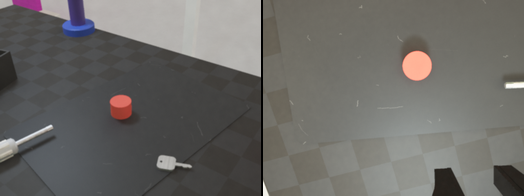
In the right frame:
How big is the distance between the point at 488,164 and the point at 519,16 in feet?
0.70

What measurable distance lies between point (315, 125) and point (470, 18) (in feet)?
0.87

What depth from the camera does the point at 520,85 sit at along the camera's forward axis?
0.32 m

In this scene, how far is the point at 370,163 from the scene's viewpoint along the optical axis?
363mm

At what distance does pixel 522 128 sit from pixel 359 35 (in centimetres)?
26.9

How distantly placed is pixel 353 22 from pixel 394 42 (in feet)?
0.20

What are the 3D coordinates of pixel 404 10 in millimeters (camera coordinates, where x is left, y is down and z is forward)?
(-15, -118, 325)

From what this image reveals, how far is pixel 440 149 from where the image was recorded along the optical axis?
1.165 ft

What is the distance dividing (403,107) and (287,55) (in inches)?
7.00

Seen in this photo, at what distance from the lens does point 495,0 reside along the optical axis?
0.32m

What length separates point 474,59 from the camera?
331 mm

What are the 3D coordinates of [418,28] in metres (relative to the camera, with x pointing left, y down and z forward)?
(-0.035, -0.095, 0.327)

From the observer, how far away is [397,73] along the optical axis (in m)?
0.34

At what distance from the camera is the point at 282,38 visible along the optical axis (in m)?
0.34

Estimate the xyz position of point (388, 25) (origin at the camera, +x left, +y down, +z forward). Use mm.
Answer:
(7, -99, 329)

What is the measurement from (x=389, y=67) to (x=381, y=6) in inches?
3.25

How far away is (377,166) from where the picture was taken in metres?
0.36

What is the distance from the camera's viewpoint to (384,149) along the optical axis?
14.12 inches
